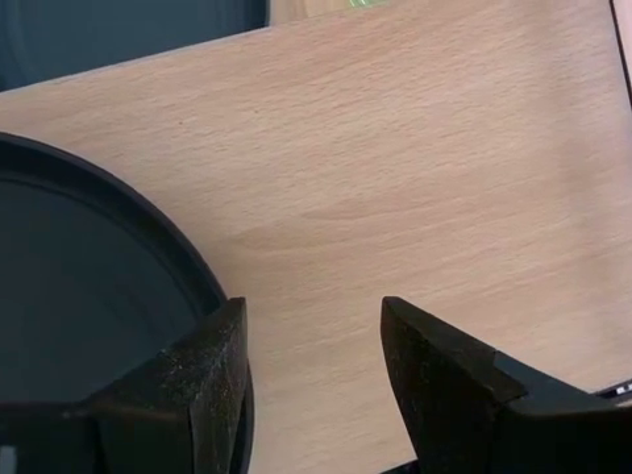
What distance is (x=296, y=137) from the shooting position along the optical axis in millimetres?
168

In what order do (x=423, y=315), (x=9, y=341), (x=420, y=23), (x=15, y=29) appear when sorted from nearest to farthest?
(x=423, y=315), (x=9, y=341), (x=420, y=23), (x=15, y=29)

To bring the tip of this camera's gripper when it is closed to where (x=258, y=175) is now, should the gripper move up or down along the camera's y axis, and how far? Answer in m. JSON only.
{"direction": "up", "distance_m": 0.043}

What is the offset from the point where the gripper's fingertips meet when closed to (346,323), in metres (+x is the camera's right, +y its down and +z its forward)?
(0.011, 0.016, 0.067)

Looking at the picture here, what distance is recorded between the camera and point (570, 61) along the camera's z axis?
0.196 m

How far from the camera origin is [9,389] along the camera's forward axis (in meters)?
0.147

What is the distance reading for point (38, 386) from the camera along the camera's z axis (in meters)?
0.149

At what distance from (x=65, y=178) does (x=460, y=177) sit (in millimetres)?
154

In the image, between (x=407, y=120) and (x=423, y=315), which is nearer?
(x=423, y=315)

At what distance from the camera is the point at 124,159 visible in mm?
158

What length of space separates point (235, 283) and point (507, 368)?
0.116m

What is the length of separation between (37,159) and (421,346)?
0.134m

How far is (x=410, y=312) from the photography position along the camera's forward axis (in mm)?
97

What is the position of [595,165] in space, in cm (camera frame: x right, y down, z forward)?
(12.4, -3.2, 20.1)

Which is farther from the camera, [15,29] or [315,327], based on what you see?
[15,29]

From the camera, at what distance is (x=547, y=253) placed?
0.199 meters

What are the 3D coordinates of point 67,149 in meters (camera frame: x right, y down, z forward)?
(-0.094, -0.033, 0.155)

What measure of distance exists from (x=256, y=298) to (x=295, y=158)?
0.057 meters

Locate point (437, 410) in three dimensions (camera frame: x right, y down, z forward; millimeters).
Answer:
(22, 32, 79)

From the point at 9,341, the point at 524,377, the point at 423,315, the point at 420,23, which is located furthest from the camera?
the point at 420,23

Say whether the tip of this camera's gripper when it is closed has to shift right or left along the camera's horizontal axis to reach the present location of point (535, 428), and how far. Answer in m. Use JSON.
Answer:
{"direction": "right", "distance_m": 0.026}

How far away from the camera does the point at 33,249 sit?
147 mm

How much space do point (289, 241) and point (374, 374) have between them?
0.223 feet

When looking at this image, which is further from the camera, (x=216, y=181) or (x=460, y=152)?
(x=460, y=152)

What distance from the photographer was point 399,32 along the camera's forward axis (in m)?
0.176

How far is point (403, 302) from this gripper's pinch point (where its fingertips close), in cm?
2.1

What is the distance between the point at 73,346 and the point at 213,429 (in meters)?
0.110
